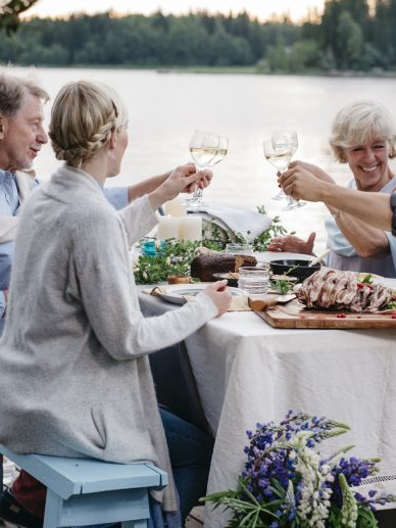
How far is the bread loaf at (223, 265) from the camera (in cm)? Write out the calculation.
Edges: (189, 268), (256, 263)
Physical size ≈ 18.1 cm
Size in pixels = √((256 − 189)² + (268 − 263)²) = 67 px
Focal length ≈ 1060 px
Distance = focal length × physical size ÷ size in pixels = 1060 × 18.1 ÷ 67 = 286.4 cm
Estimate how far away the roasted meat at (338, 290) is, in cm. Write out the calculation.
Edges: (296, 286), (391, 297)
Physical size ≈ 21.2 cm
Size in pixels = √((391 − 296)² + (297 − 286)²) = 96 px
Distance = focal length × physical size ÷ size in pixels = 1060 × 21.2 ÷ 96 = 234.1 cm
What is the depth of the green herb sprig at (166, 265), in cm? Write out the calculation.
Edges: (133, 268), (197, 252)
Physical size ≈ 18.0 cm
Size in pixels = √((197 − 133)² + (268 − 252)²) = 66 px
Distance = focal length × physical size ÷ size in pixels = 1060 × 18.0 ÷ 66 = 289.1 cm
